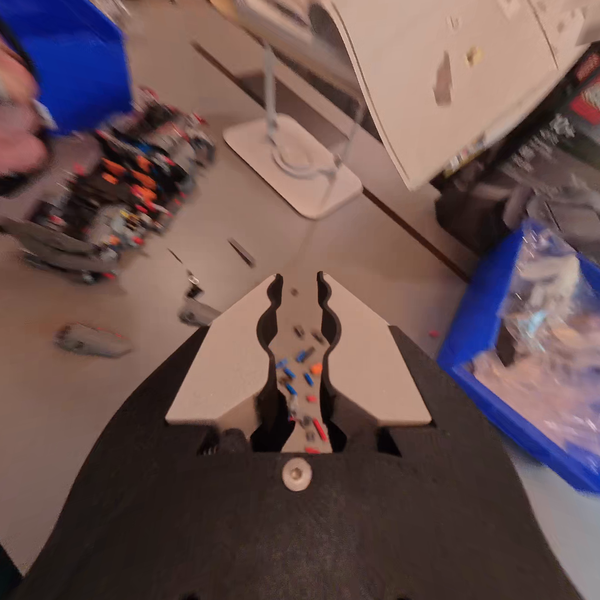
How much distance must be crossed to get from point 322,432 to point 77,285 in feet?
1.01

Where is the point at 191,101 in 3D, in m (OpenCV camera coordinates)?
(-0.196, -0.359, 0.454)

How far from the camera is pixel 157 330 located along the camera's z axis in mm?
275

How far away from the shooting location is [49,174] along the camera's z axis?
0.32m

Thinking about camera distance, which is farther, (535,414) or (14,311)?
(535,414)

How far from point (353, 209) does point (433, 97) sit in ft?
0.60

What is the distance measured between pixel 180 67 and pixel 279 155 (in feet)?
0.92

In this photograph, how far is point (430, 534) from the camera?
0.04 meters

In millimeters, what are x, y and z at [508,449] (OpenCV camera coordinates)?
(267, 191, 322)

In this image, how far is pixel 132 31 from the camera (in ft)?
1.61

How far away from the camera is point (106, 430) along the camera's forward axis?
60mm

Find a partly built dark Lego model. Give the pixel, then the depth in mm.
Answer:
(123, 194), 288 mm

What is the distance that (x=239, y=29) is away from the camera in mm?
615

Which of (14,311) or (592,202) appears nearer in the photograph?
(14,311)

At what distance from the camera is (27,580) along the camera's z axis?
0.04 m

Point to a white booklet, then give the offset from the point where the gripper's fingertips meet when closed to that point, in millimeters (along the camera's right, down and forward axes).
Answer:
(454, 81), offset (174, -232, 132)

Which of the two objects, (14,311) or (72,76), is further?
(72,76)

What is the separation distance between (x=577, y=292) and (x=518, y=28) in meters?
0.33

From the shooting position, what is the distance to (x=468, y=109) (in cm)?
29.3
